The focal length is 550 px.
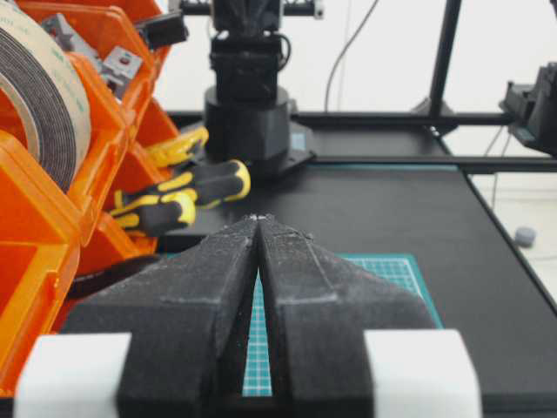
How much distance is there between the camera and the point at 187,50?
6.015 ft

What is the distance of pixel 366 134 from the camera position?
0.904 metres

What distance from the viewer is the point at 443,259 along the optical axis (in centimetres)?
11.8

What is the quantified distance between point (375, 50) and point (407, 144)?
3.636 ft

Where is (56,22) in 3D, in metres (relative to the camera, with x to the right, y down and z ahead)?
(-0.132, -0.114, 0.343)

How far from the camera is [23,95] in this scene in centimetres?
22.6

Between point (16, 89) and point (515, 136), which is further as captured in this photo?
point (515, 136)

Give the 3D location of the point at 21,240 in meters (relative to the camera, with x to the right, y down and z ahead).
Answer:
(-0.093, 0.013, 0.208)

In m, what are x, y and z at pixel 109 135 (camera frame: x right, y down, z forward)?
(-0.081, -0.036, 0.282)

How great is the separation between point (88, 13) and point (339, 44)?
159.9cm

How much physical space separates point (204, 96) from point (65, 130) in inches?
22.29

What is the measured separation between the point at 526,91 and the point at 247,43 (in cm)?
48.3

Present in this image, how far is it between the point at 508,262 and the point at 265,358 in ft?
0.997

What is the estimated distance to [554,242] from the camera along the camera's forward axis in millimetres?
1882

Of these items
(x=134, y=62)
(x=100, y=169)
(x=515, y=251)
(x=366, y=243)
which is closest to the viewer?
(x=366, y=243)

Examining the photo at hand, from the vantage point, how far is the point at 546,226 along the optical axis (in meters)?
1.969

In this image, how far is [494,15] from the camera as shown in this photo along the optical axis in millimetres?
1792

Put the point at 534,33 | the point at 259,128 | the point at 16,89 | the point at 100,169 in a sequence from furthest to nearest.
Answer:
the point at 534,33
the point at 259,128
the point at 100,169
the point at 16,89

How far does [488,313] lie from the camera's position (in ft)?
0.299

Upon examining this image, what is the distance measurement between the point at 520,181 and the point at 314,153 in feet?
5.263

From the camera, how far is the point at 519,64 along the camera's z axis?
74.25 inches

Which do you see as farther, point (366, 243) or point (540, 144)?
point (540, 144)
